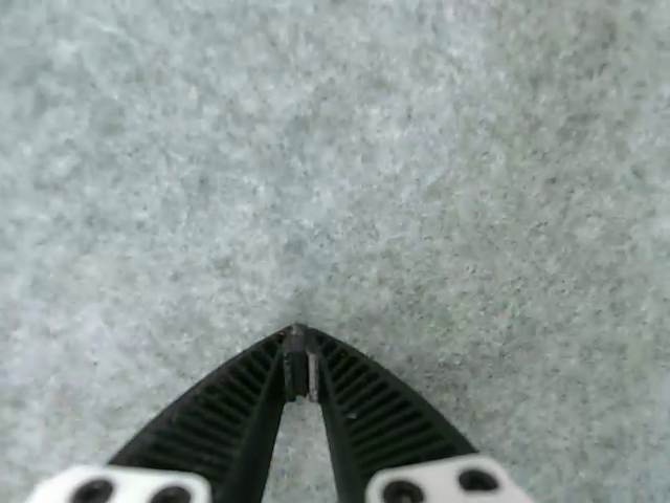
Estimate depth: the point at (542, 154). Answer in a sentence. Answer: In camera coordinates, the point at (542, 154) has a depth of 4.7 inches.
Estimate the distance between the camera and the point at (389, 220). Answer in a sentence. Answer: The z-distance from the camera to the point at (389, 220) is 4.6 inches.
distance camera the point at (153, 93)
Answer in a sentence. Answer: The point at (153, 93) appears at a camera distance of 4.2 inches.
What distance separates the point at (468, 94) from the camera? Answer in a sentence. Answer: Measured from the camera, the point at (468, 94) is 4.5 inches away.
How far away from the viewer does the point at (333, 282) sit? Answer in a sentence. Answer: The distance between the lens and the point at (333, 282) is 4.7 inches.
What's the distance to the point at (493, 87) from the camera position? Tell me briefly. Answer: The point at (493, 87) is at a depth of 4.5 inches.
